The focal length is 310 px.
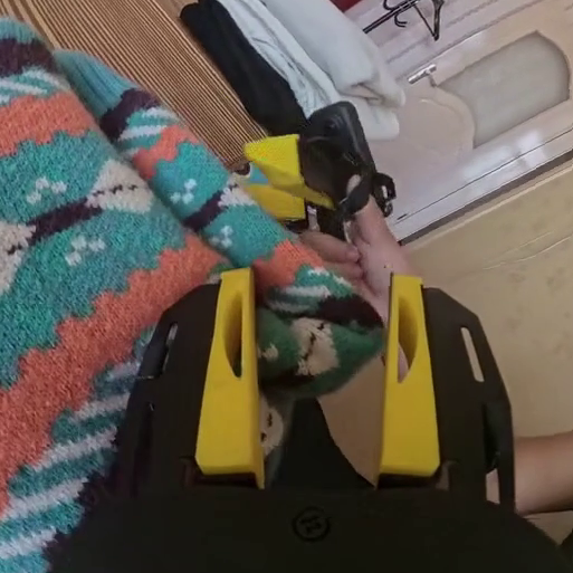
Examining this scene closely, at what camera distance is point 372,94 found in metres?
0.57

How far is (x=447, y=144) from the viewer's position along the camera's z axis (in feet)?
7.25

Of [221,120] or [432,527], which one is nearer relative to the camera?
[432,527]

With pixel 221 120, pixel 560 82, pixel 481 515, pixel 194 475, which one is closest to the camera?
pixel 481 515

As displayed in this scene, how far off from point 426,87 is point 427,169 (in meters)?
0.69

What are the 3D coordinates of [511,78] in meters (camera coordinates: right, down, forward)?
(1.680, -1.618, 1.694)

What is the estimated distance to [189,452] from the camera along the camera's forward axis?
0.217ft

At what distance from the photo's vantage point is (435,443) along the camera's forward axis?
0.06 metres

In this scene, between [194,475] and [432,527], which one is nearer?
[432,527]

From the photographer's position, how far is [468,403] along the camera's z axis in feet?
0.22

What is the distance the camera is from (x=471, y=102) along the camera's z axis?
1.93 meters

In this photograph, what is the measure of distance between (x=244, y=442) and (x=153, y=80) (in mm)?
466

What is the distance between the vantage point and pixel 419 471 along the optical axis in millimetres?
58

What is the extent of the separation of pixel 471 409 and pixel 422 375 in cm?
1.6

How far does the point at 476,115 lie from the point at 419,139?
520 mm

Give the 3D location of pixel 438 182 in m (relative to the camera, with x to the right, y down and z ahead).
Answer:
(1.307, -0.910, 2.439)

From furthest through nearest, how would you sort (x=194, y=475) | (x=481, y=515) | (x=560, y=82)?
(x=560, y=82), (x=194, y=475), (x=481, y=515)

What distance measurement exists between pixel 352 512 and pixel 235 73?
24.46 inches

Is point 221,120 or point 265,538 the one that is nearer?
point 265,538

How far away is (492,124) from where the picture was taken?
6.509ft

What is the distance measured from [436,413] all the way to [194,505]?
0.06m

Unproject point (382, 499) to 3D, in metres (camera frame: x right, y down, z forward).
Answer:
(0.017, 0.039, 0.048)

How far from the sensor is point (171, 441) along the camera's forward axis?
6.8cm
